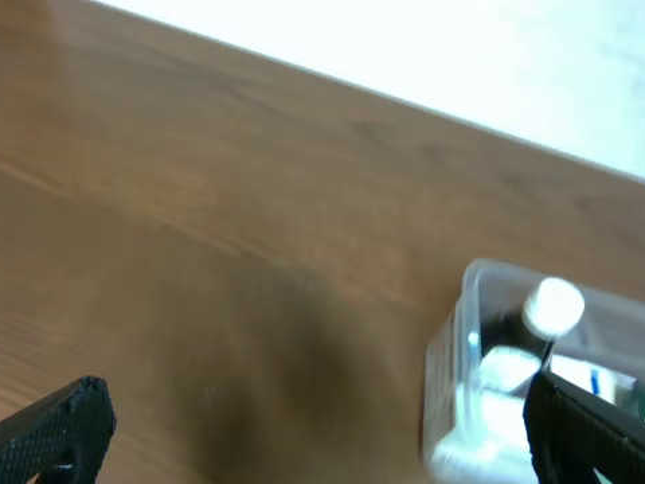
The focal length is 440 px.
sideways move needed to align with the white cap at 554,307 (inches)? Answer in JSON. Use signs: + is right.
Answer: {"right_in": 6.1}
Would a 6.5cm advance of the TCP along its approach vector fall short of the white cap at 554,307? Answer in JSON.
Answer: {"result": true}
